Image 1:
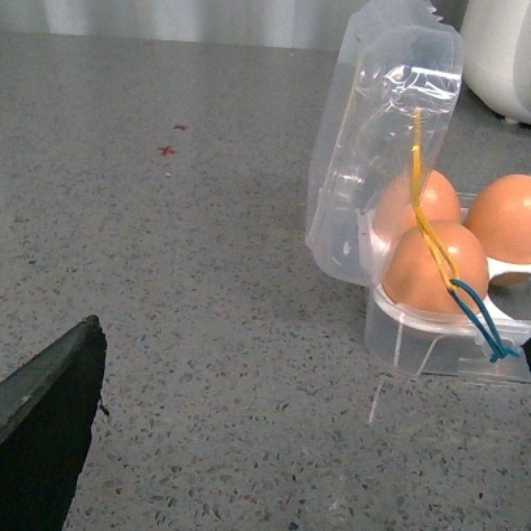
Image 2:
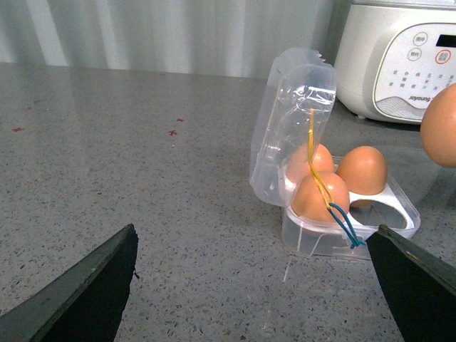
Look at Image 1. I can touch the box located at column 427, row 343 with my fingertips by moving 55 millimetres right, 76 millimetres down and 80 millimetres forward.
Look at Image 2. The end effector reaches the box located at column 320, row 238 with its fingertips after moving 59 millimetres right, 75 millimetres down and 80 millimetres forward.
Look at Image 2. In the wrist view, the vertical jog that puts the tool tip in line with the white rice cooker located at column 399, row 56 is 16 millimetres up.
